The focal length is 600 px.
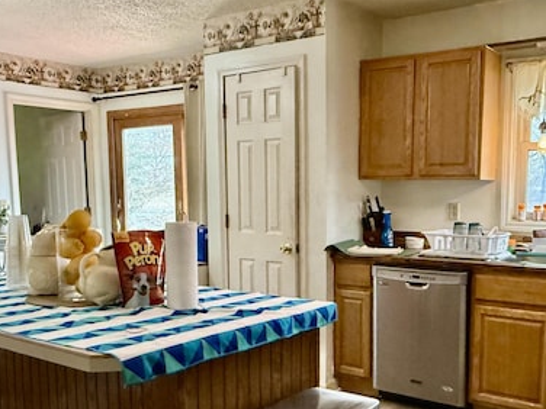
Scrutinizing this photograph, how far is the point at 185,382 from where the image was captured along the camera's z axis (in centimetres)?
150

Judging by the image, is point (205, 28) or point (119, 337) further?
point (205, 28)

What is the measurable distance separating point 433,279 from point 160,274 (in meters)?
1.90

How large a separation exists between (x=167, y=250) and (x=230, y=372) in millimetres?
394

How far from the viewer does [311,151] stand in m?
3.86

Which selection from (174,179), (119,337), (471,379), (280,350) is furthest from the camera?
(174,179)

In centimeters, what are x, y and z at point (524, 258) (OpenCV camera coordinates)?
(144, 31, 327)

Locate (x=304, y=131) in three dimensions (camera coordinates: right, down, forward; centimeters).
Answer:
(21, -46, 389)

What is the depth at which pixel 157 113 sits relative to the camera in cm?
574

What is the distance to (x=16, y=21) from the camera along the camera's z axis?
179 inches

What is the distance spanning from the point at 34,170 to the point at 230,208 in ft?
10.6

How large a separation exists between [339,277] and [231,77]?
5.24 feet

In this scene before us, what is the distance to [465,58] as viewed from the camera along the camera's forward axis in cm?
362

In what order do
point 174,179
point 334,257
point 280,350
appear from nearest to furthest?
point 280,350 → point 334,257 → point 174,179

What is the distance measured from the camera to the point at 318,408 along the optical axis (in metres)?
1.68

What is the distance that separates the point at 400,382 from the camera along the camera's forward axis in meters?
3.46

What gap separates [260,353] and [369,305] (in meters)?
2.00

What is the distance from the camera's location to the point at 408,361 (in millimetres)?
3405

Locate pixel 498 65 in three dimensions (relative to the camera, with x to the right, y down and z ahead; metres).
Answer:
(1.44, -0.88, 3.77)

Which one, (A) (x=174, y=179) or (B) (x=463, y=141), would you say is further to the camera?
(A) (x=174, y=179)

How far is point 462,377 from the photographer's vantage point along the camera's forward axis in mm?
3213

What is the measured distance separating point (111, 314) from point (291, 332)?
52cm

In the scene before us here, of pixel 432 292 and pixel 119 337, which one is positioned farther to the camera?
pixel 432 292
